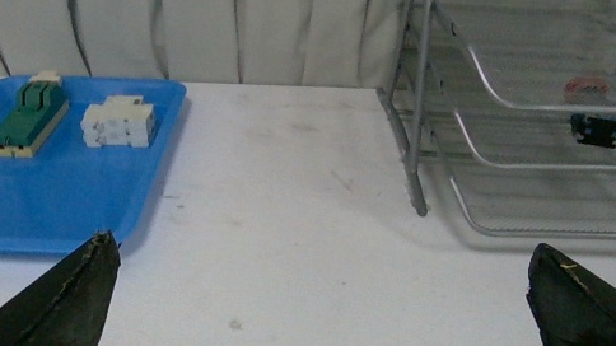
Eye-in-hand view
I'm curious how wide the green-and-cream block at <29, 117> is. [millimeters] 53 millimeters.
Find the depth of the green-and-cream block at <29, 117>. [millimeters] 588 millimeters.
